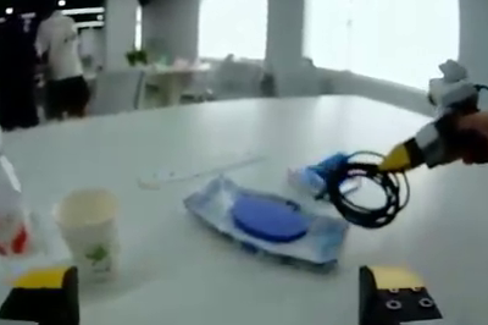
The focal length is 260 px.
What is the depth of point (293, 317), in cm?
20.4
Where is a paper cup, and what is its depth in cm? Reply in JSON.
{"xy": [86, 215], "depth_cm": 25.0}
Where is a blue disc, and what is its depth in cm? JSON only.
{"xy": [264, 218], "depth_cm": 33.5}
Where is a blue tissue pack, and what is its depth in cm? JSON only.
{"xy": [283, 232], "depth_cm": 30.5}
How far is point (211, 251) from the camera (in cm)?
29.2
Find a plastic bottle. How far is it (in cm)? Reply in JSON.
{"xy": [4, 214], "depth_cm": 15.7}
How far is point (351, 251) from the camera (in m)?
0.28
